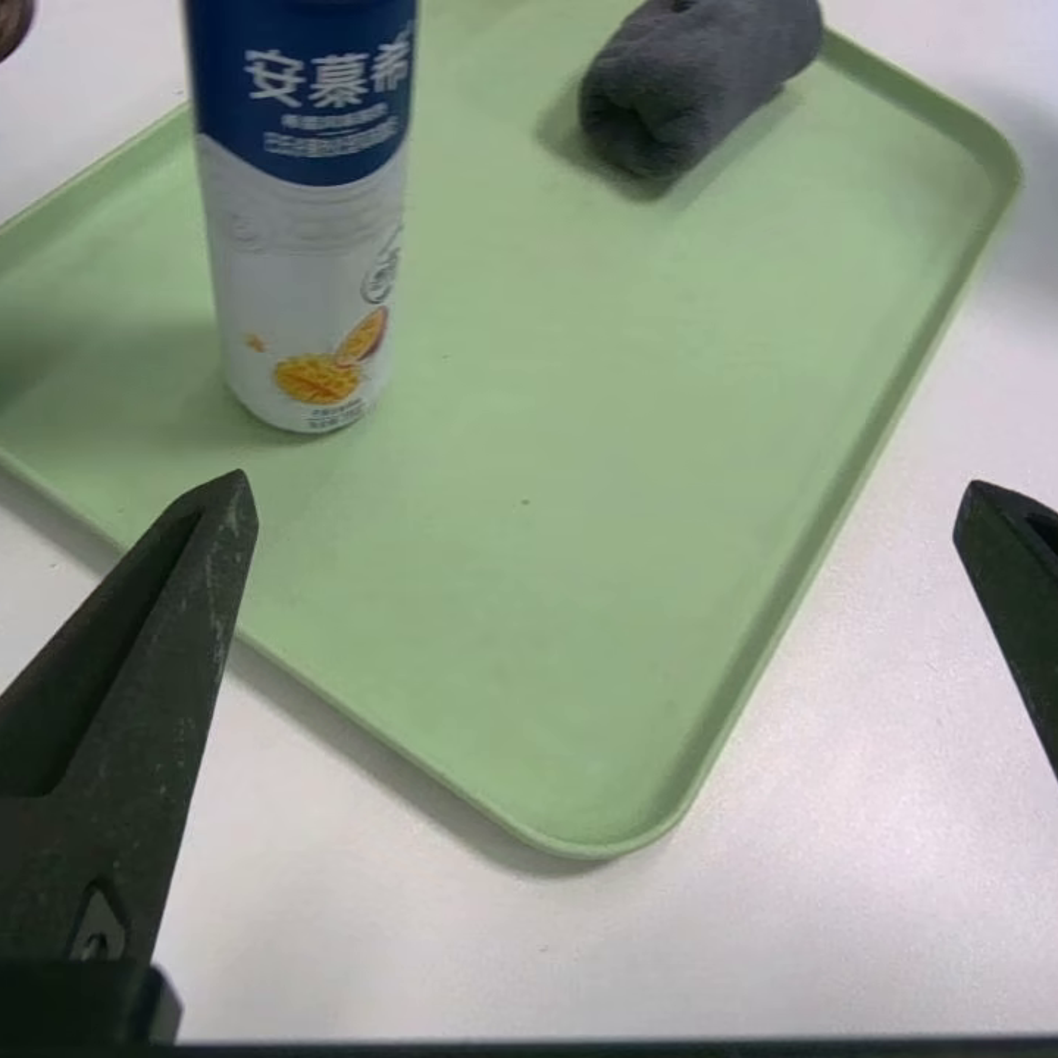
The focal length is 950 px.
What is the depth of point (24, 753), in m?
0.079
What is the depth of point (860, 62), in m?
0.432
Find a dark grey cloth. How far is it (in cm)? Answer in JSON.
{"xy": [695, 60], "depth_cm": 34.2}
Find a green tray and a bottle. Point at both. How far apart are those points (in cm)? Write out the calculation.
Green tray: pixel (545, 541), depth ≈ 29.1 cm
Bottle: pixel (297, 60), depth ≈ 17.7 cm
Gap across the image ≈ 10.3 cm
Depth gap = 29.1 - 17.7 = 11.4 cm
Straight-line distance = √(gap across the image² + depth gap²) = √(10.3² + 11.4²) = 15.4 cm
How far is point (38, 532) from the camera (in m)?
0.265
